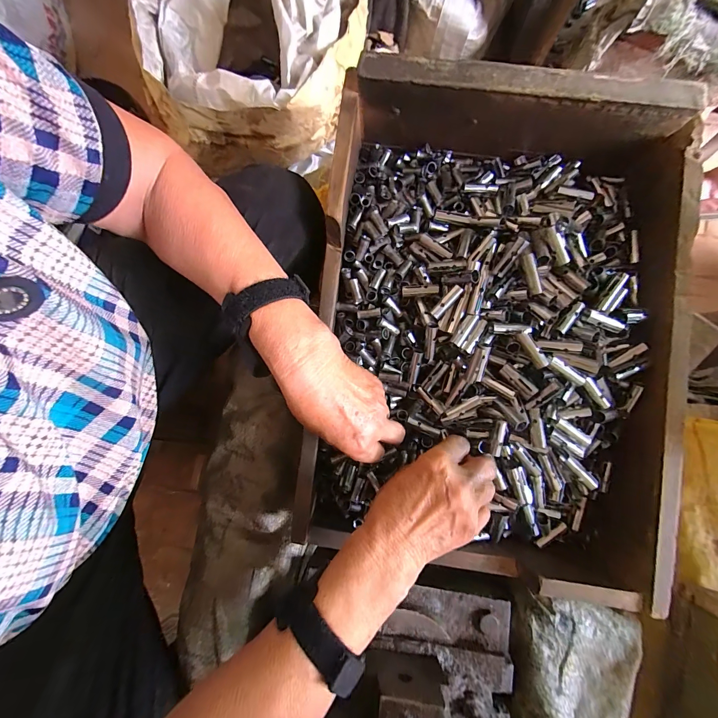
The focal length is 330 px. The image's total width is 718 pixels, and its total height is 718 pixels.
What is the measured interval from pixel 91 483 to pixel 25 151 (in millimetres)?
257

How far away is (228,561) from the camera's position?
340 millimetres

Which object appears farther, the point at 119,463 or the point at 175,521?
the point at 175,521

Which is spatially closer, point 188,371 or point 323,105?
point 323,105

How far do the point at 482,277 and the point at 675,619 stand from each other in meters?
0.436

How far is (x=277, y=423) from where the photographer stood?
1.243 feet

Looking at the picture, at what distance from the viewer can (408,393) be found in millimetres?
355

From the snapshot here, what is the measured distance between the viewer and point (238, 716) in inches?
7.69

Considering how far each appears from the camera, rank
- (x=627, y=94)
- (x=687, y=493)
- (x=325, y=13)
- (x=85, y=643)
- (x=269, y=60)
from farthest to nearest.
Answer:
1. (x=269, y=60)
2. (x=325, y=13)
3. (x=687, y=493)
4. (x=85, y=643)
5. (x=627, y=94)

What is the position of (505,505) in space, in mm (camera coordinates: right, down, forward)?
(141, 141, 315)

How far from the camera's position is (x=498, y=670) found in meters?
0.306

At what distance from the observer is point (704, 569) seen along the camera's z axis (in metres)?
0.385

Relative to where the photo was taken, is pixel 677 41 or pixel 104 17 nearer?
pixel 677 41

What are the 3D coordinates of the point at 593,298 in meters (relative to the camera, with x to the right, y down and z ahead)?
(0.227, -0.059, 0.316)

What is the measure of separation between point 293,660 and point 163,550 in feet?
2.266

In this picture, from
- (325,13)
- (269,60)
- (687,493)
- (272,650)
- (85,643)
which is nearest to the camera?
(272,650)

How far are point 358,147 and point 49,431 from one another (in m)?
0.401

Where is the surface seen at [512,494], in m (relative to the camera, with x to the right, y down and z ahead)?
(0.150, 0.132, 0.320)

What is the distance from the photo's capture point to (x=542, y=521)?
1.064 feet

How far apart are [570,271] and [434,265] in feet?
0.418

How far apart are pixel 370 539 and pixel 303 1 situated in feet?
2.267

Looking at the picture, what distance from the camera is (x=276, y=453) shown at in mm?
378

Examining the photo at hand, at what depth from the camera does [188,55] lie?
612mm
